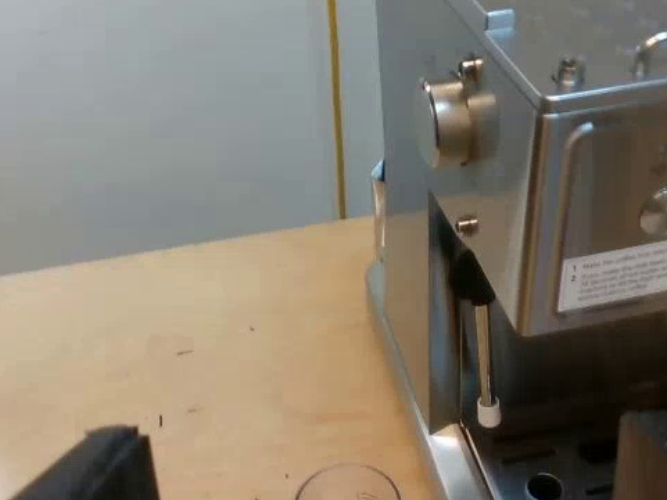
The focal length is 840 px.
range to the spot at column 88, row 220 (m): 1.24
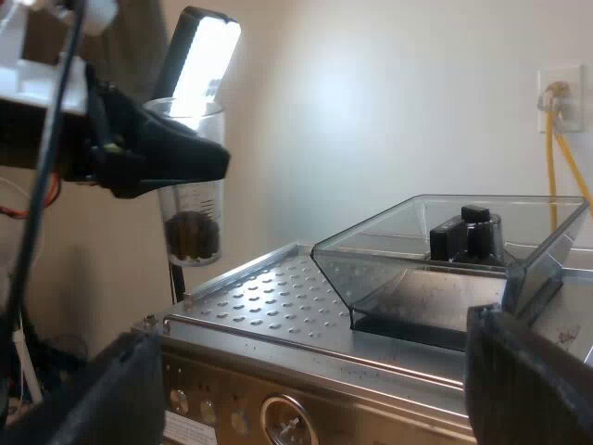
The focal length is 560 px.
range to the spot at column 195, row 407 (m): 0.40
